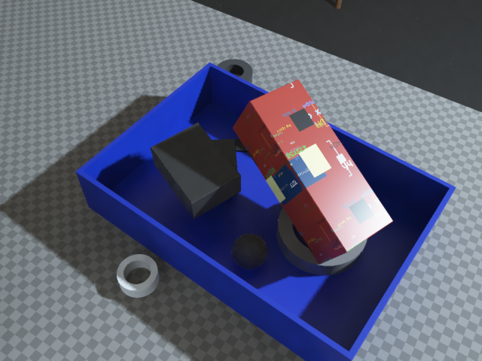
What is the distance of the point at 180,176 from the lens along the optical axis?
0.600 m

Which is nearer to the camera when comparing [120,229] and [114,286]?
[114,286]

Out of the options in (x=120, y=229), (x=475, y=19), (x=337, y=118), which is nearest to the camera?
(x=120, y=229)

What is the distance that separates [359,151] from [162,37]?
43.4 centimetres

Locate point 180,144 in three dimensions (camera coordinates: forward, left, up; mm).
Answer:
(625, 74, 44)

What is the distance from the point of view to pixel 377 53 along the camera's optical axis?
230.3 centimetres

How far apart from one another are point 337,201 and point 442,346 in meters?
0.204

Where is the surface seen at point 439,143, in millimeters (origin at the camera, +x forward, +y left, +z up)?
(767, -295, 56)

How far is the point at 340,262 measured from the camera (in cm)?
60.8

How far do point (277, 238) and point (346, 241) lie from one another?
4.90 inches

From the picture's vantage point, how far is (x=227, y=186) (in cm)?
60.3

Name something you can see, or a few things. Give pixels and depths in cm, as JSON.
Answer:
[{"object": "ball", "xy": [249, 251], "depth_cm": 59.7}]

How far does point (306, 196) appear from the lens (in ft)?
1.831

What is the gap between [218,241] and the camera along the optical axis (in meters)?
0.651

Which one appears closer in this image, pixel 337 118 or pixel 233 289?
pixel 233 289

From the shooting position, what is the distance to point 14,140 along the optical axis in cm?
75.3

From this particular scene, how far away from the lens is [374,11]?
8.198ft

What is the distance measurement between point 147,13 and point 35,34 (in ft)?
0.667
